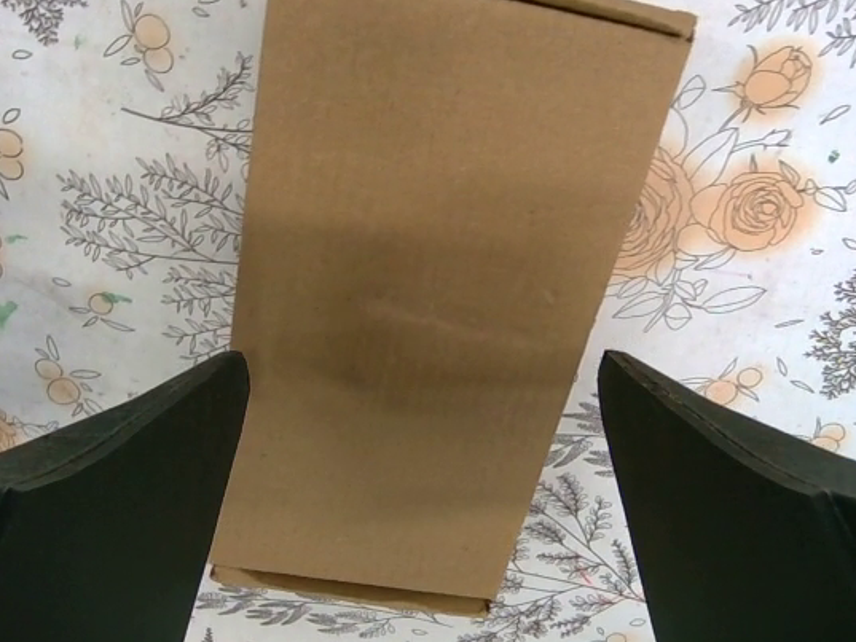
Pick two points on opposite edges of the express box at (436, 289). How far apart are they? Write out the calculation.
Real size ≈ 8.9 cm
Edge pixels: (241, 247), (593, 323)
Size in pixels = √((593 − 241)² + (323 − 247)²) = 360 px
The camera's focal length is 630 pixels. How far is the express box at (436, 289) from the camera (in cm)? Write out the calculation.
Distance from the camera = focal length × real size ÷ size in pixels = 630 × 8.9 ÷ 360 = 15.6 cm
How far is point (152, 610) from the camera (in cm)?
9.9
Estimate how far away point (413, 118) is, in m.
0.138
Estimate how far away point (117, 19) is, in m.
0.181
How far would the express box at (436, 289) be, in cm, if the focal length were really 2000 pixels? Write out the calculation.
Distance from the camera = focal length × real size ÷ size in pixels = 2000 × 8.9 ÷ 360 = 49.4 cm
